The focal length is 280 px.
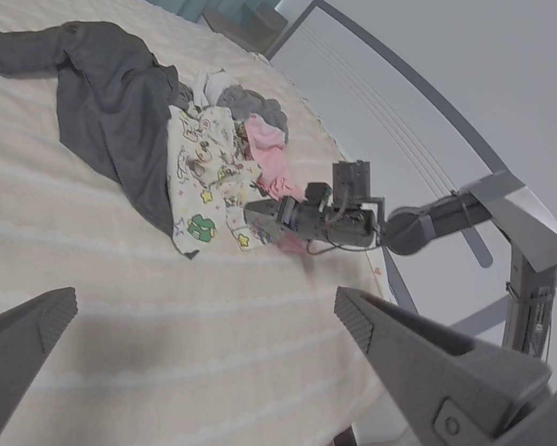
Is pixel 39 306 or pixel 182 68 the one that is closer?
pixel 39 306

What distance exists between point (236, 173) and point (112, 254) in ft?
0.840

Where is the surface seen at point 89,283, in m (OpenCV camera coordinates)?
(-0.203, 0.079, 0.266)

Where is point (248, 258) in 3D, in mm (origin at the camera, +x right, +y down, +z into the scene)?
(-50, 61, 479)

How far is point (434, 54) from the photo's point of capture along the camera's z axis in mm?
812

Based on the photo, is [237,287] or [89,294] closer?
[89,294]

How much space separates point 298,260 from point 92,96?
1.565 ft

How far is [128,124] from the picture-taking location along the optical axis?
330 mm

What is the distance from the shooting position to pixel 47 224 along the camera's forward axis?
25.1 centimetres

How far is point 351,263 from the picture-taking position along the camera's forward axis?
717mm

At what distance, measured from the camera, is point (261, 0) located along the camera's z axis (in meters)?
1.318

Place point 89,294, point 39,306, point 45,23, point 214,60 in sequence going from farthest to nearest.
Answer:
point 214,60 > point 45,23 > point 89,294 > point 39,306

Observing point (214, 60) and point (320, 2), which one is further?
point (320, 2)

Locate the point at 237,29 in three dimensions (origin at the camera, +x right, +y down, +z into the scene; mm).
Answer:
(-186, -1093, 1319)

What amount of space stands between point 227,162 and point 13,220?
1.215 feet

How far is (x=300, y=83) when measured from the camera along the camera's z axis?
1170 millimetres

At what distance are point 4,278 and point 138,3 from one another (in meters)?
1.064

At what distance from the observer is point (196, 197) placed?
1.344 ft

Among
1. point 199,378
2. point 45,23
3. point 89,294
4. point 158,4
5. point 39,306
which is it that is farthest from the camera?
point 158,4

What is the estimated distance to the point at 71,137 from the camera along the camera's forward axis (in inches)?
11.92

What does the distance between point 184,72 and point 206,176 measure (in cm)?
40.8

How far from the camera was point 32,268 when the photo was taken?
22.1 centimetres

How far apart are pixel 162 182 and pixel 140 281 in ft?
0.457
